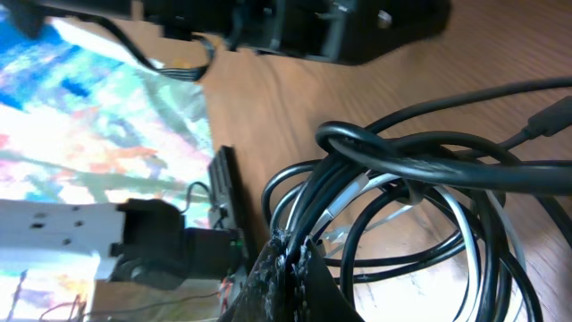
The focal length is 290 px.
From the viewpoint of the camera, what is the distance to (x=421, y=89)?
0.824 feet

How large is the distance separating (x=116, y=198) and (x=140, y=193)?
0.266ft

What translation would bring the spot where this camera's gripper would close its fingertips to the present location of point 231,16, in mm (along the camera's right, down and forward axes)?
(-24, -103, 43)

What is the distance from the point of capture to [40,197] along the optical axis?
926 millimetres

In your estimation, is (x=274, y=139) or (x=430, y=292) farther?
(x=274, y=139)

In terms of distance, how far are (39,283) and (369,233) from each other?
4.923ft

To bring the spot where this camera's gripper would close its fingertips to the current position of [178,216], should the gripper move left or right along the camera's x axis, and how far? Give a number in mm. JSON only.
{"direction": "left", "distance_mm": 121}

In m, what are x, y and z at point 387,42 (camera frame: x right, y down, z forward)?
(0.047, -0.053, 0.131)

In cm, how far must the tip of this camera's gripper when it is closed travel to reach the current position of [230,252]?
28.4

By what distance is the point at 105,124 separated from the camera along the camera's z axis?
2.717 feet

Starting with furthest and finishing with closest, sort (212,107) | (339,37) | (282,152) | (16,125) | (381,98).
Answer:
(16,125), (212,107), (282,152), (381,98), (339,37)

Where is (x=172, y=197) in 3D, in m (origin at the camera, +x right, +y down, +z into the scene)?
(-0.419, 0.142, 1.097)

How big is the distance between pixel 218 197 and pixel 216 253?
128 mm

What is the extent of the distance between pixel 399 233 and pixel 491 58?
149 millimetres

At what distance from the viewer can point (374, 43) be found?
12.5cm

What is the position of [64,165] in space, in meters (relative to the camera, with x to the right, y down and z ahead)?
(-0.669, 0.019, 0.879)

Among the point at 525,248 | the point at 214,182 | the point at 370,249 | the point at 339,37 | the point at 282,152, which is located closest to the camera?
the point at 339,37

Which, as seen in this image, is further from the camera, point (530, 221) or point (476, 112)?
point (476, 112)

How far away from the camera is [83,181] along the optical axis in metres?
0.935

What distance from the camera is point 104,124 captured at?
2.715 feet

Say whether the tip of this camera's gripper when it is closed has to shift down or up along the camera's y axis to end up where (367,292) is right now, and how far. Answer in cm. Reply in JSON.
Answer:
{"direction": "down", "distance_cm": 7.7}

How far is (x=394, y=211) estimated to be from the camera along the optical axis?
243 millimetres

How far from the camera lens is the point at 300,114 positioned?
38.5cm

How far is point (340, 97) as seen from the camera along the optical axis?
33.1 cm

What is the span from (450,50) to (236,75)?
1.444 feet

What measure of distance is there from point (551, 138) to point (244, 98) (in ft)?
1.462

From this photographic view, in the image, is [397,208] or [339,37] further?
[397,208]
